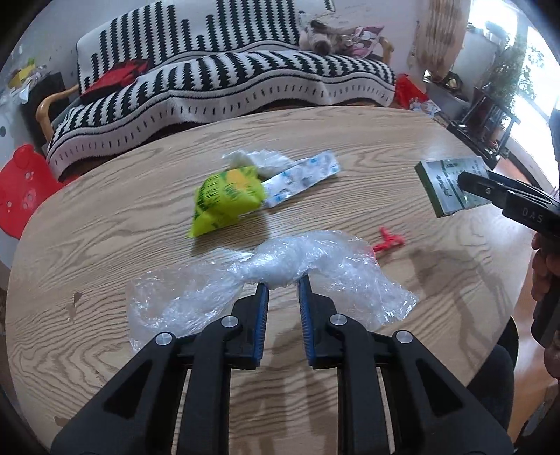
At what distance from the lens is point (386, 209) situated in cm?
25.6

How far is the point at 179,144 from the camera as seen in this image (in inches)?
13.10

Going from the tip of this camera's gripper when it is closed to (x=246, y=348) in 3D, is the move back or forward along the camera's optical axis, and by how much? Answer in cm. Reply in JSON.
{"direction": "back", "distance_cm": 6.6}

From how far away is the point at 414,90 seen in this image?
1536 mm

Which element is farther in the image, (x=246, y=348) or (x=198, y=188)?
(x=198, y=188)

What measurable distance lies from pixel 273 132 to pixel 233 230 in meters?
0.212

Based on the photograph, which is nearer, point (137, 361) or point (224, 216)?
point (137, 361)

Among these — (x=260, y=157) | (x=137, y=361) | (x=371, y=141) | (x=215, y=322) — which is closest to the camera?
(x=137, y=361)

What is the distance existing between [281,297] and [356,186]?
180 millimetres

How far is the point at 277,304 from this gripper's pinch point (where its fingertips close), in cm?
6.5

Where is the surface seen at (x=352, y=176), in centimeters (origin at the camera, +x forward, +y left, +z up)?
(28.9, -10.3, 7.2)

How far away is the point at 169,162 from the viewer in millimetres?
303

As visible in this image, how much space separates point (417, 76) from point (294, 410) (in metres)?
2.772

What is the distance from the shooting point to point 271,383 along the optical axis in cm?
14.4

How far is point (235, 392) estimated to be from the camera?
13.7cm

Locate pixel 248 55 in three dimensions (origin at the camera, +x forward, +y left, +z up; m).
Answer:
(0.681, 0.133, 0.719)

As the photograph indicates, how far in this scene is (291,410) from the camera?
12.9 cm

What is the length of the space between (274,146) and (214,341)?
312 millimetres

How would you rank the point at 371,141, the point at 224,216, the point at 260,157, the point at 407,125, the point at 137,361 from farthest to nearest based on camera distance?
the point at 407,125 > the point at 371,141 > the point at 260,157 > the point at 224,216 > the point at 137,361

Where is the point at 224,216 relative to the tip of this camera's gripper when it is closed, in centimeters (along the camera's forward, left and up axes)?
(7.5, 5.5, 4.5)

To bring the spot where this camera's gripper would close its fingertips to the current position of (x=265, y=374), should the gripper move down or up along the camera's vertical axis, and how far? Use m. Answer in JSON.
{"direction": "down", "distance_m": 0.087}

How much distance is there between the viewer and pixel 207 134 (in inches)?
13.78

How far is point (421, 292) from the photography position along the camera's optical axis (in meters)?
0.190

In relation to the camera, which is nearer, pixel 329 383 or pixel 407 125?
pixel 329 383

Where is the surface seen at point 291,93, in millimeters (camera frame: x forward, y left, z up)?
(722, -42, 524)

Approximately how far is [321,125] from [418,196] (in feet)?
0.729

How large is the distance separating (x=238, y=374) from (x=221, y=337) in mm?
118
